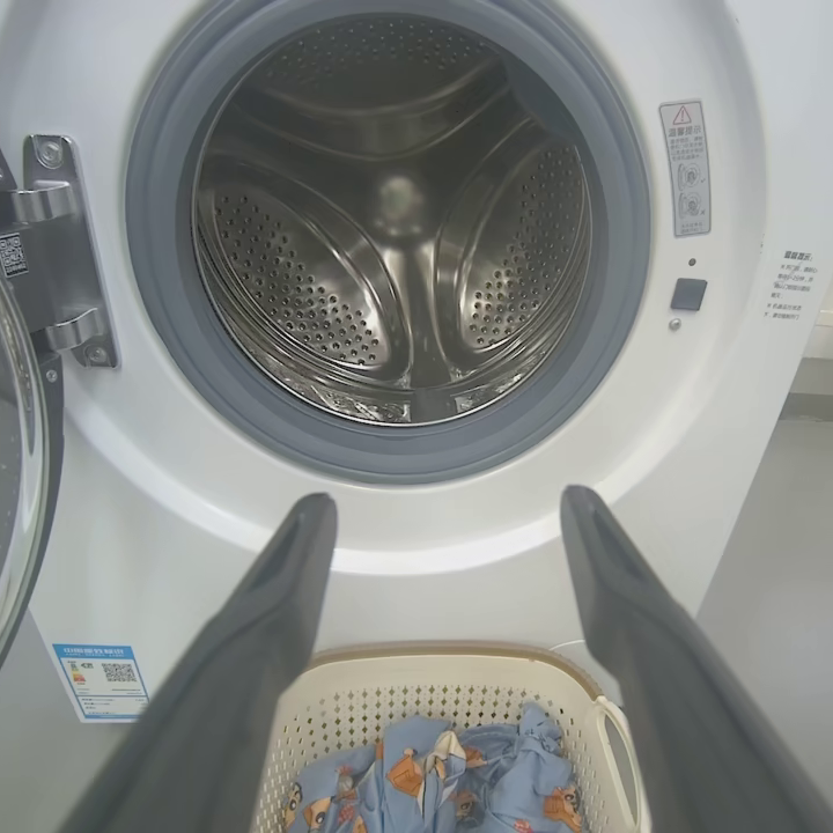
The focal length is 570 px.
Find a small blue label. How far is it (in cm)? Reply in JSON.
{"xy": [101, 669], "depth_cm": 50.2}
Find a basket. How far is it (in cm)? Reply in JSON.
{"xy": [466, 684], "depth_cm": 53.7}
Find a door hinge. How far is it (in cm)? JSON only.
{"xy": [29, 221], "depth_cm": 30.2}
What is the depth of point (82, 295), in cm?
35.0
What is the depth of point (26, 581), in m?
0.233
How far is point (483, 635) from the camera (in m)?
0.530
